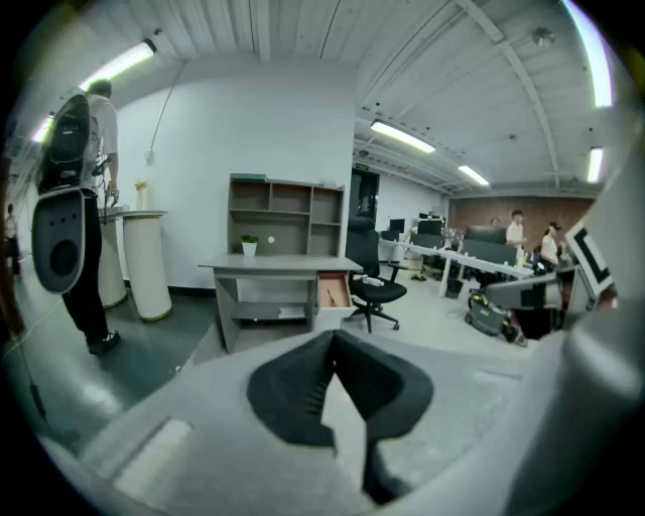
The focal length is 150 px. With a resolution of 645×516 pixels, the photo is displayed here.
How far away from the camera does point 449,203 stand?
14.861ft

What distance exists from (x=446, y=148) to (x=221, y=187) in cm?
388.2

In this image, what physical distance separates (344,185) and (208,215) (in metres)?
1.17

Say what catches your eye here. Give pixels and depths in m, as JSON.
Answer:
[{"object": "open drawer", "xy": [333, 291], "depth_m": 0.973}]

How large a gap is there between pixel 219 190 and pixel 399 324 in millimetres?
2202

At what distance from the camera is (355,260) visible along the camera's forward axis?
1.68 meters

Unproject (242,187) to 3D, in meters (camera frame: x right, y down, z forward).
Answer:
(-0.709, -0.555, 1.095)

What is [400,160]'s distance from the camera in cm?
301.8

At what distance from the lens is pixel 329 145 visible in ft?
3.86

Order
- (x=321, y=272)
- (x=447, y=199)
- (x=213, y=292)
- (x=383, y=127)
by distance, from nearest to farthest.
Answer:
(x=321, y=272)
(x=213, y=292)
(x=383, y=127)
(x=447, y=199)

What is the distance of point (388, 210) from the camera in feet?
13.95

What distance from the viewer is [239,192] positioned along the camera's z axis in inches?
43.21

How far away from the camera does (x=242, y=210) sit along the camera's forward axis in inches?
40.32

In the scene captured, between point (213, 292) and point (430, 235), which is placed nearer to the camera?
point (213, 292)

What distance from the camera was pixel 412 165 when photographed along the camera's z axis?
3.16m

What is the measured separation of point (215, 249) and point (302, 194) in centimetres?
89.2

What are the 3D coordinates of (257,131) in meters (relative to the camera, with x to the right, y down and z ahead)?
(-0.606, -1.055, 1.014)

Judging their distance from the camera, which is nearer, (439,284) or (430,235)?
(430,235)
